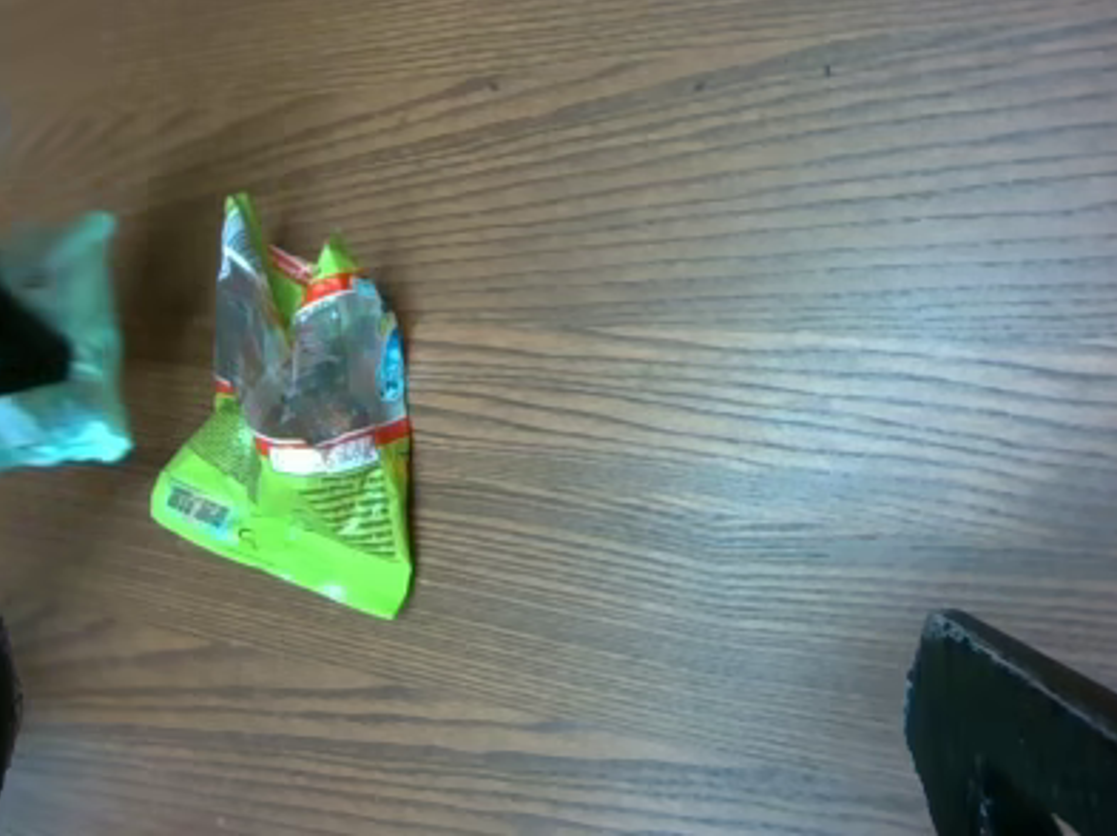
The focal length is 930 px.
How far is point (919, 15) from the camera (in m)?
0.362
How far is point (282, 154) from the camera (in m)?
0.493
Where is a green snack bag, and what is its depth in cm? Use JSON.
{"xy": [279, 493], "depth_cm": 41.1}
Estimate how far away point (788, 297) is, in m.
0.367
